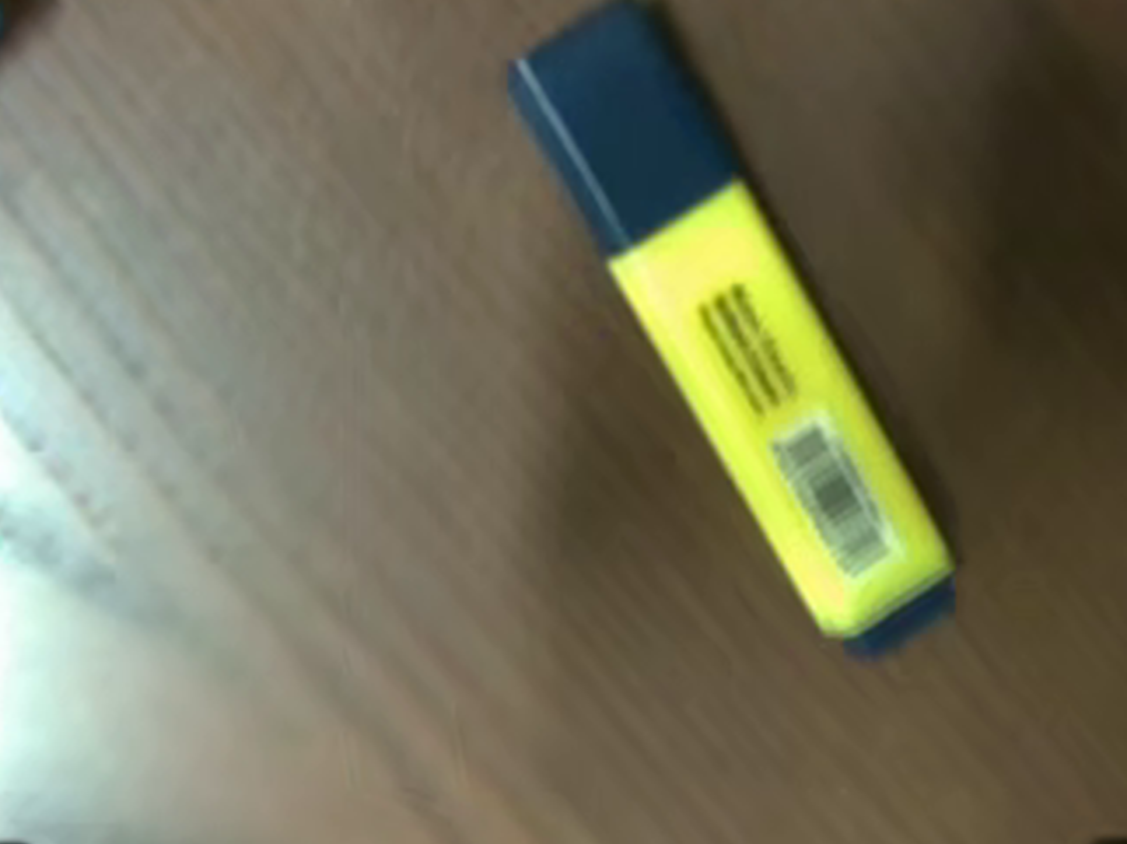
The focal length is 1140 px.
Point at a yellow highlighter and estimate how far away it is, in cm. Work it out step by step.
Location: (614, 106)
Endpoints: (569, 29), (912, 627)
Size in pixels = √((912 - 569)² + (627 - 29)²) = 689 px
Actual size ≈ 11.3 cm
Distance from the camera = focal length · actual size / size in pixels = 1140 · 11.3 / 689 = 18.7 cm
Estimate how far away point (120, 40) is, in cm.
17.3
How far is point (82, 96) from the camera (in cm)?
17.4
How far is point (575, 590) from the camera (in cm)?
20.0
